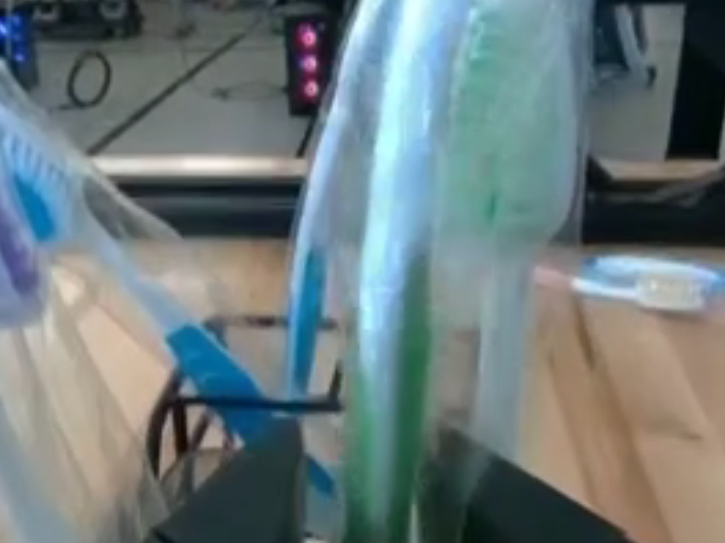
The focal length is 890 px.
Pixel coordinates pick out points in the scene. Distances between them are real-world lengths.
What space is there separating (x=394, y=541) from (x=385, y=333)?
0.072 feet

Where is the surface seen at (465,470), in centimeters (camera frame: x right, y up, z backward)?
(1.0, -2.0, -9.1)

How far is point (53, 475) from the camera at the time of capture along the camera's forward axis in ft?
0.36

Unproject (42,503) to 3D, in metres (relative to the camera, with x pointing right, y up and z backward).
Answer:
(-0.041, -0.029, -0.108)

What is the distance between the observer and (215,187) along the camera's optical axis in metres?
0.61

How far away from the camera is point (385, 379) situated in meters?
0.09

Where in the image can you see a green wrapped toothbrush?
(451, 215)

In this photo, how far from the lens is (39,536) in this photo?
4.25 inches

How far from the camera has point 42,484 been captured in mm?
108

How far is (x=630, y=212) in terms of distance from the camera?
1.830 ft

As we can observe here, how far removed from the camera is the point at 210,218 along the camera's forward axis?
581 mm

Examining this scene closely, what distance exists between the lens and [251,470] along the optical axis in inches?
3.49

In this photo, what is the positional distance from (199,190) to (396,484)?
53.9cm
